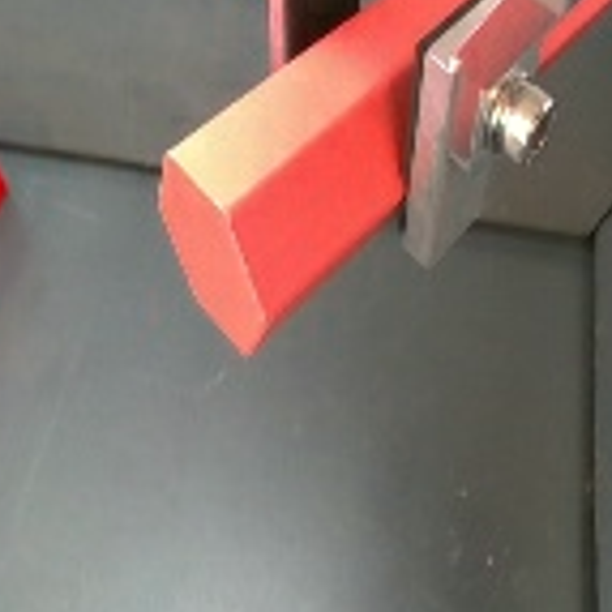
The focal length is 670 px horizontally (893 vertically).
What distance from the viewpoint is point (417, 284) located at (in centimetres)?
33.8

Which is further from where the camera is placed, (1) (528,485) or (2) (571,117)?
(2) (571,117)

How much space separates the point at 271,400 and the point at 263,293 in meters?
0.203

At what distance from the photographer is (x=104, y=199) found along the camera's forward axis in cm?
38.7

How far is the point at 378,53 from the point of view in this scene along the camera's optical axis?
133 millimetres

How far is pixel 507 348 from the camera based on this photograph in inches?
12.48

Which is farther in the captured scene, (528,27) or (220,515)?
(220,515)

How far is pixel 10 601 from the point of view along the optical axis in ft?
0.948

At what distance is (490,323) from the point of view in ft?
1.064

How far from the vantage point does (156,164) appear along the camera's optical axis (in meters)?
0.383

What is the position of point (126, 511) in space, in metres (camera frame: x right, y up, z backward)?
(-0.080, -0.068, -0.301)

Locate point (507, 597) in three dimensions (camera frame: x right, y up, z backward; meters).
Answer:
(0.081, -0.088, -0.268)

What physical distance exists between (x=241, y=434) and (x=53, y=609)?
0.096m

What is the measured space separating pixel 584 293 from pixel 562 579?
0.364 feet

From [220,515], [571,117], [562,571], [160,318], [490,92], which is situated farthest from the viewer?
[160,318]

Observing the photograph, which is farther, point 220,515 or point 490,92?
point 220,515

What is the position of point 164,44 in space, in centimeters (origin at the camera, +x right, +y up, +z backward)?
(-7.7, 10.8, -36.9)

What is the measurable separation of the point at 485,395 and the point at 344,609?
98 mm

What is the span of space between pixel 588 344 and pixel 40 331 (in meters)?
0.273

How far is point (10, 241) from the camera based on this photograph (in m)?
0.380

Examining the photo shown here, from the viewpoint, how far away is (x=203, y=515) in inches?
11.68

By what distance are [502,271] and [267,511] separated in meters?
0.148

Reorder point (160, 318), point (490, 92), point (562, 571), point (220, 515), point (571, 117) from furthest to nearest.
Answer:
point (160, 318) > point (571, 117) > point (220, 515) > point (562, 571) > point (490, 92)
